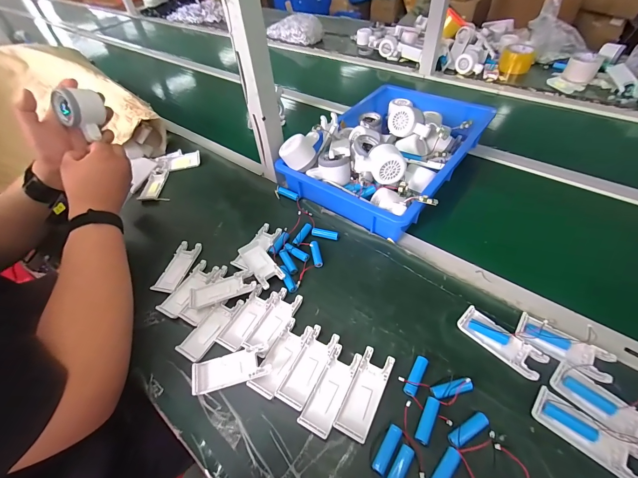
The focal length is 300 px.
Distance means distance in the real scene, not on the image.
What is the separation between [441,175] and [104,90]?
2.590 feet

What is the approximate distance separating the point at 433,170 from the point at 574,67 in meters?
0.715

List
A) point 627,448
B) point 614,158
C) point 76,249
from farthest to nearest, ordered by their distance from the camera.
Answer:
point 614,158, point 76,249, point 627,448

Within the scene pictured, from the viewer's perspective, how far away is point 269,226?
563 mm

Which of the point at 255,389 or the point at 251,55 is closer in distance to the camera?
the point at 255,389

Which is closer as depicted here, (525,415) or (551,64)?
(525,415)

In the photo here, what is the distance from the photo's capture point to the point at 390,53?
1041 millimetres

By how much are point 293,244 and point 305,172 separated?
0.142m

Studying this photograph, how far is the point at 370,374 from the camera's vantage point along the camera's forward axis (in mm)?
388

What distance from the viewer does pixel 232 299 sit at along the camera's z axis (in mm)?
466

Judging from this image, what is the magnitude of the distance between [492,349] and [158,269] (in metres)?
0.530

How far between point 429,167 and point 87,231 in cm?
56.2

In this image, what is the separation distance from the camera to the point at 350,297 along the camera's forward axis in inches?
18.43

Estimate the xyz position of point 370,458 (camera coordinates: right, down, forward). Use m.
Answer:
(0.057, 0.243, 0.330)

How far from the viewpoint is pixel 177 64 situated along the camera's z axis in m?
1.987

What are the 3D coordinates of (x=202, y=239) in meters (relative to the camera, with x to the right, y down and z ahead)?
(-0.220, 0.001, 0.562)

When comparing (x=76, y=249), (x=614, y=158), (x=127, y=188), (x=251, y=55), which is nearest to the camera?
(x=76, y=249)

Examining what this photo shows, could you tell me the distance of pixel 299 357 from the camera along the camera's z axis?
0.409 meters

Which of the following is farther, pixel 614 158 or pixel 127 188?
pixel 614 158

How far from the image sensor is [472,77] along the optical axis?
3.028 feet

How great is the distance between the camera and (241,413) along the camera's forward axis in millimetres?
370

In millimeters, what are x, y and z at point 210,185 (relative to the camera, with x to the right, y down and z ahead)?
(-243, -120, 669)

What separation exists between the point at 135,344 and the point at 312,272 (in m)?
0.279
